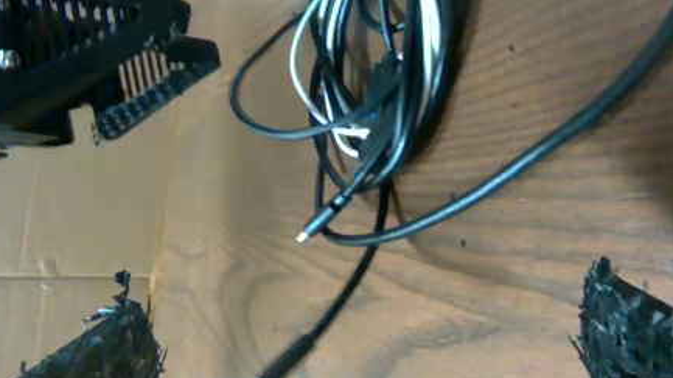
Q: What's the depth of pixel column 324, row 304 in this frame?
A: Roughly 0.282 m.
Q: Who is nearer to the camera, pixel column 656, row 190 or pixel column 540, row 265?
A: Pixel column 656, row 190 is in front.
Q: Which is more close to camera, pixel column 355, row 290 or pixel column 451, row 190?
A: The closer one is pixel column 451, row 190.
Q: Camera-to-pixel column 176, row 279 range?
A: Roughly 0.744 m.
Q: From where this photo was taken, how far away is pixel column 549, row 49?
A: Estimated at 0.148 m.
Q: Estimate how far pixel column 176, row 279 lies from pixel column 355, row 290 in the physical scene.
A: ~0.555 m
